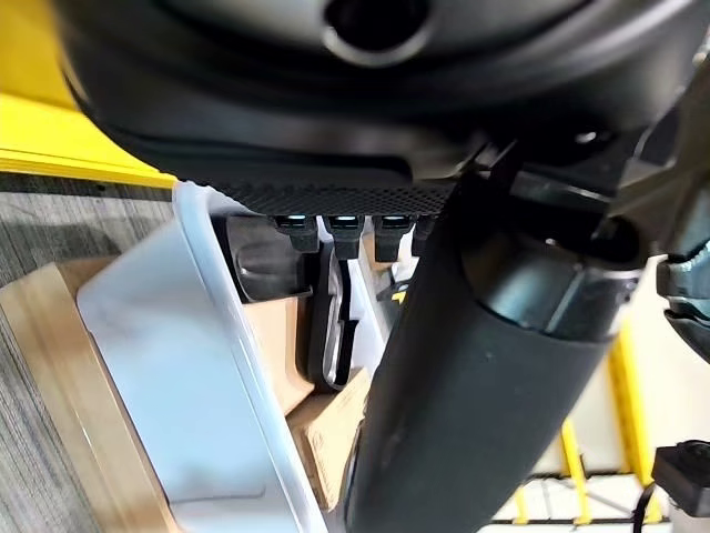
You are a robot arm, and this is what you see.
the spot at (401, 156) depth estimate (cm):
6.1
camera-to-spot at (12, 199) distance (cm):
59.4
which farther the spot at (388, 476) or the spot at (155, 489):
spot at (155, 489)
